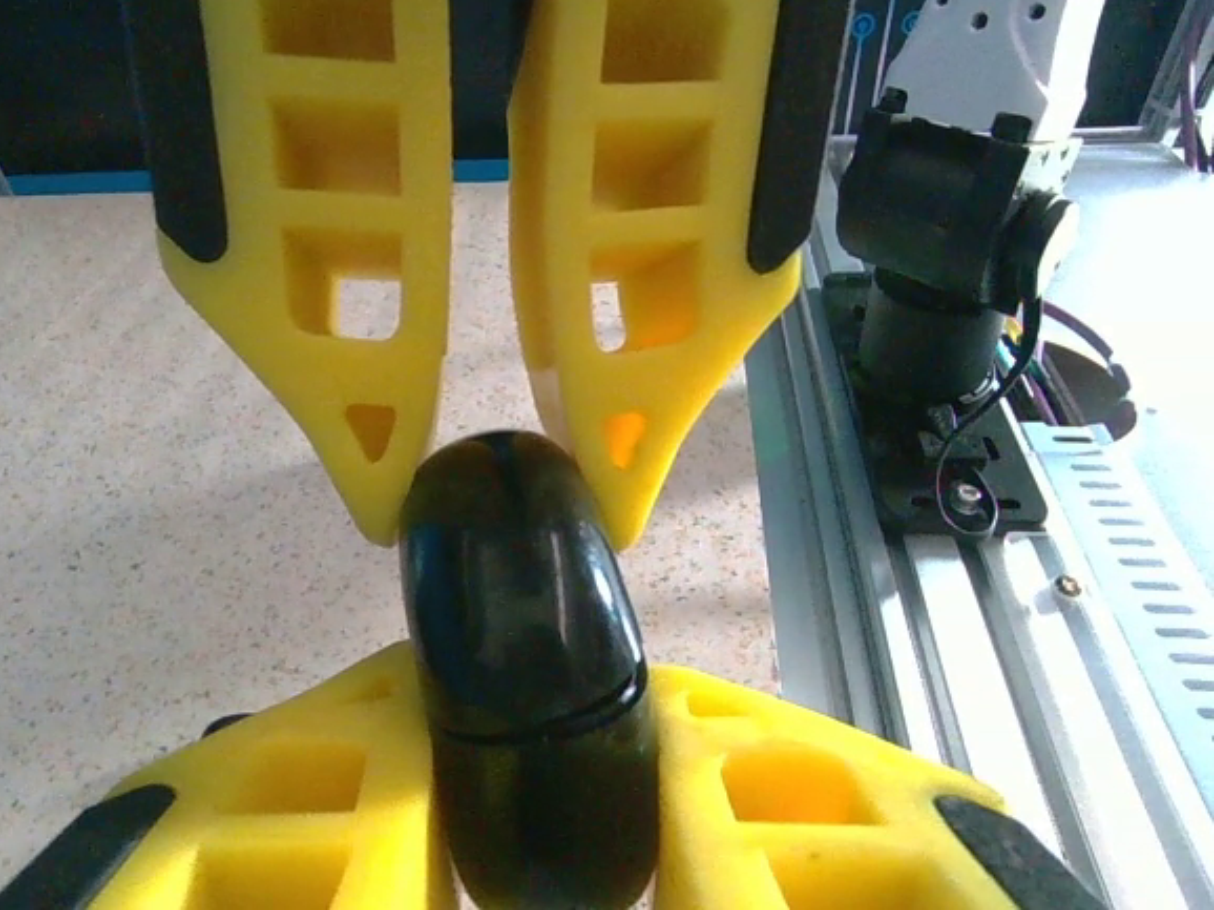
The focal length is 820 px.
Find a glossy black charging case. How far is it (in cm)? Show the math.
Pixel: (521, 595)
Opposite edges: (423, 692), (642, 656)
Span in pixels = sqrt((642 - 423)**2 + (692 - 656)**2) = 222 px
Actual span ~ 1.8 cm
Distance from the camera = focal length * actual span / span in pixels = 820 * 1.8 / 222 = 6.6 cm
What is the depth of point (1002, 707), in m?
0.295
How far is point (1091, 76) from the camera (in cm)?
60.0
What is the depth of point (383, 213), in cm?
7.2
